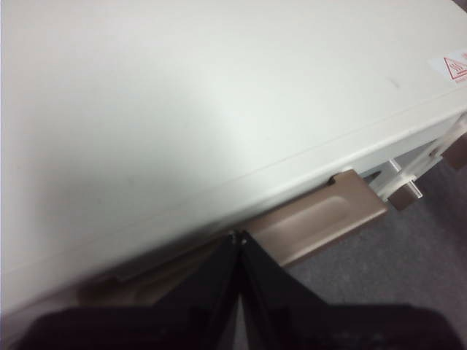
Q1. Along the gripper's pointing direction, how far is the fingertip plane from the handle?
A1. roughly 30 millimetres

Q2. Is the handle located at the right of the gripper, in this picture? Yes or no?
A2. yes

